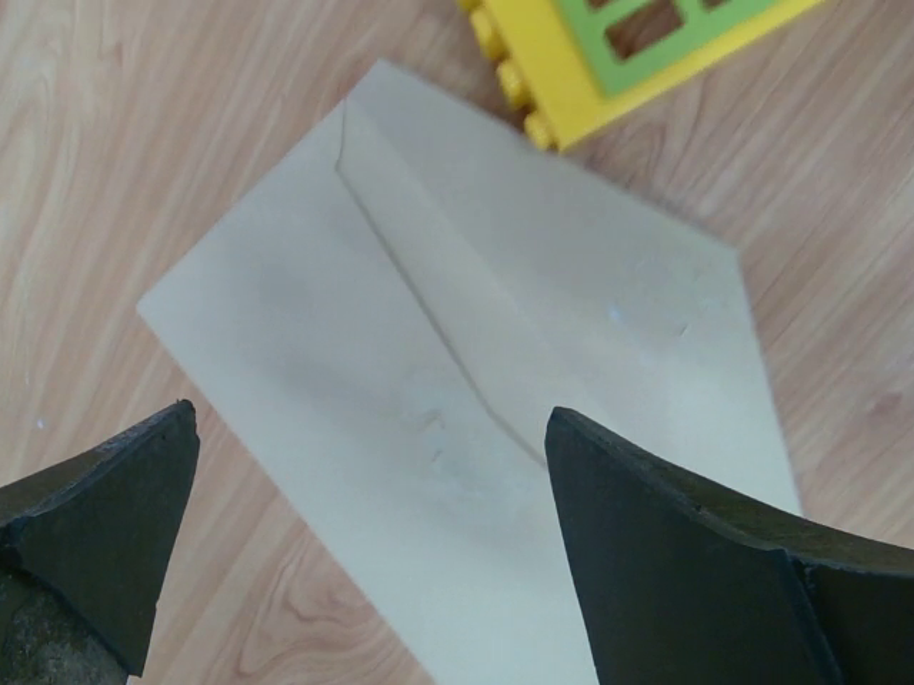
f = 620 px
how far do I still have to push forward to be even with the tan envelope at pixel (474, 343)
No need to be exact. ~50 millimeters
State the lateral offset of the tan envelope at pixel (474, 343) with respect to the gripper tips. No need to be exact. right: 34 millimeters
